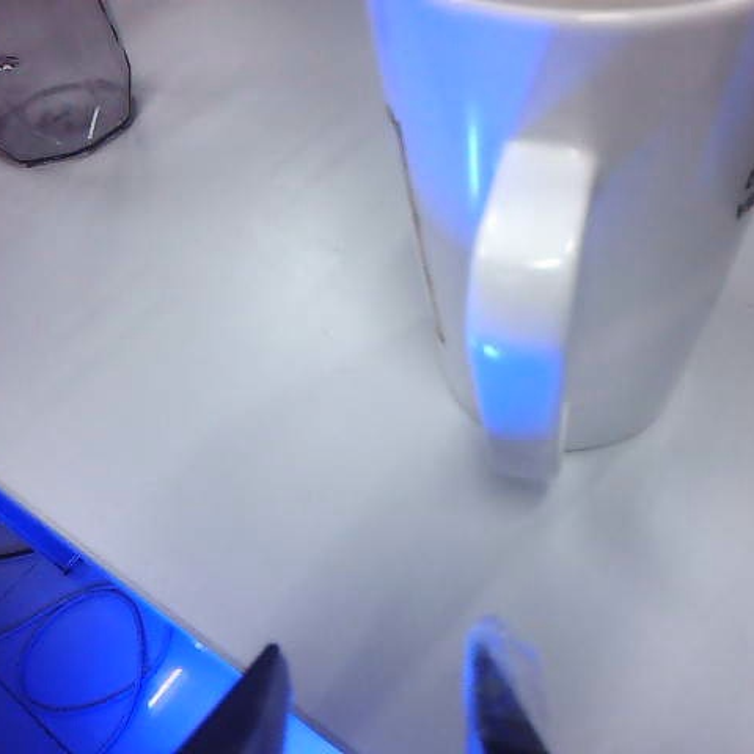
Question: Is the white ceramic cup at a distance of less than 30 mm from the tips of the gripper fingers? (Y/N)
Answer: N.

